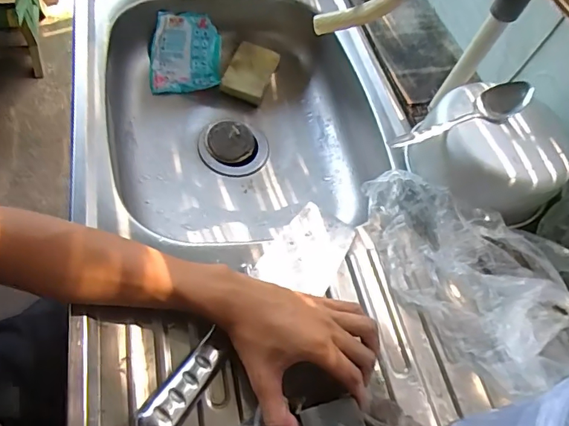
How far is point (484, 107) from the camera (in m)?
0.50
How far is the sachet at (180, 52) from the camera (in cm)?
75.1
